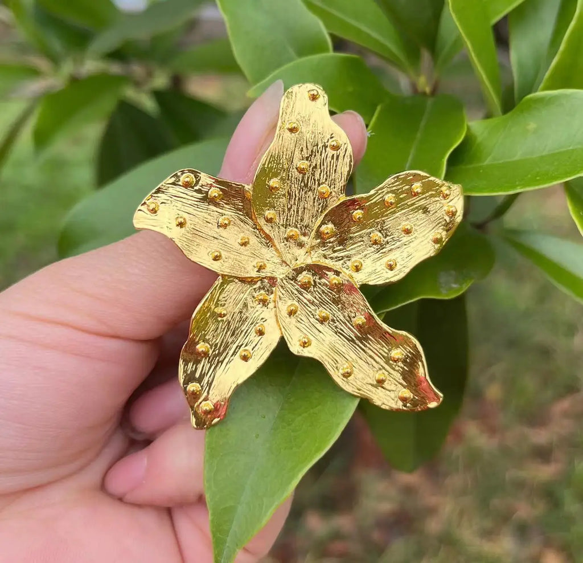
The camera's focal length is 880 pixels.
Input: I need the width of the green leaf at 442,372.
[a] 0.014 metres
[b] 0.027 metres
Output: b
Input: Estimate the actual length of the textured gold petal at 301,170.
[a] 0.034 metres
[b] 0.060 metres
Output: a
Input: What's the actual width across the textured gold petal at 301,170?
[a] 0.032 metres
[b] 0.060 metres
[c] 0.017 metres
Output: c
